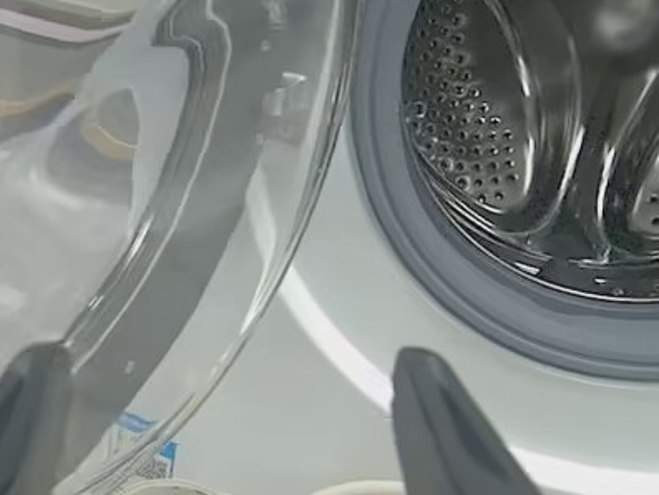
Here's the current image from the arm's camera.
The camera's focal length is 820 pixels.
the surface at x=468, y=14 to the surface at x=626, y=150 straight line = 0.196 meters.
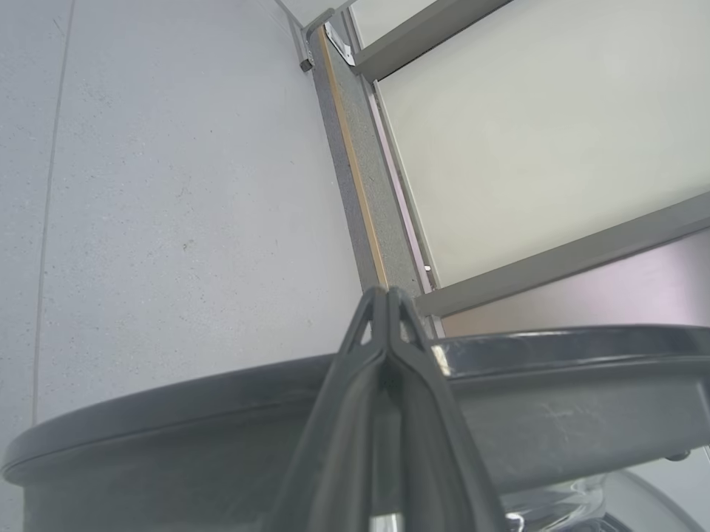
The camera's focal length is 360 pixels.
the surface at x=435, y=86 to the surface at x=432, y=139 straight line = 0.225 meters.
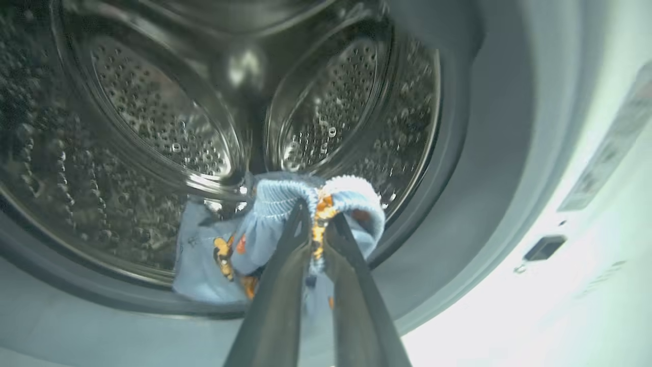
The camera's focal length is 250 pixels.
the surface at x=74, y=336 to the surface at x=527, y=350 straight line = 0.360 meters.
